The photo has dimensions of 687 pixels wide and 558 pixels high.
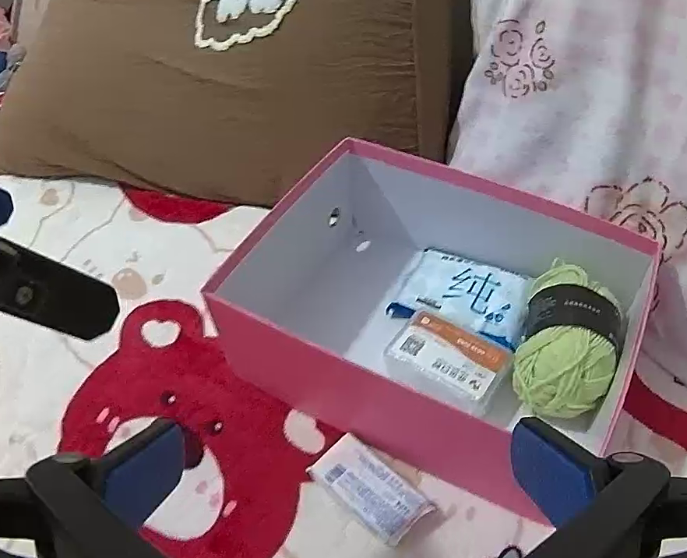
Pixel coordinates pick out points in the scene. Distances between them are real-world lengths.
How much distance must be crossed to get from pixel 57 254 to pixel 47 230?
5.3 centimetres

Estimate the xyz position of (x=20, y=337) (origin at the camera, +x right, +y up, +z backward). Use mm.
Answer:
(-319, -56, -508)

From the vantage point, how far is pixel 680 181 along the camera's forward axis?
395mm

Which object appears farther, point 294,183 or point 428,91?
point 294,183

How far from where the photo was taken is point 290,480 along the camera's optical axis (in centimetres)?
40.8

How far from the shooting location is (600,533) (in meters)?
0.07

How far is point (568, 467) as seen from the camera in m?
0.10

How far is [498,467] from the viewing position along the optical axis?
1.127 ft

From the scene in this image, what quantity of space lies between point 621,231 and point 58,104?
2.129ft

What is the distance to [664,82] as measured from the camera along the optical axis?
0.38m

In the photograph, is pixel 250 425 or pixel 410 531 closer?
pixel 410 531

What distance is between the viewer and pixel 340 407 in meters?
0.40

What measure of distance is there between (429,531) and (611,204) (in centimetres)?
28.9

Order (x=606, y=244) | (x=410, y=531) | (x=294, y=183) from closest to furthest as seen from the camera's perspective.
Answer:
(x=410, y=531)
(x=606, y=244)
(x=294, y=183)

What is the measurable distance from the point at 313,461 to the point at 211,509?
0.09m

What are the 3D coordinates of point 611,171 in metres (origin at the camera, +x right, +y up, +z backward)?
(0.214, 0.087, -0.424)

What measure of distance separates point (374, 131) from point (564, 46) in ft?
0.63

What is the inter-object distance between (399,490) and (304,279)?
8.56 inches

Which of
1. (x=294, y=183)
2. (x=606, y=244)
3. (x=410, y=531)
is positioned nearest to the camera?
(x=410, y=531)

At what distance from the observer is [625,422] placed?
1.362 ft

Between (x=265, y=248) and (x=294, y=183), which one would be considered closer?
(x=265, y=248)

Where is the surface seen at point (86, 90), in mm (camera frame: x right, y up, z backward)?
(-316, 234, -637)

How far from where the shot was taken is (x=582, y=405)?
0.39 m
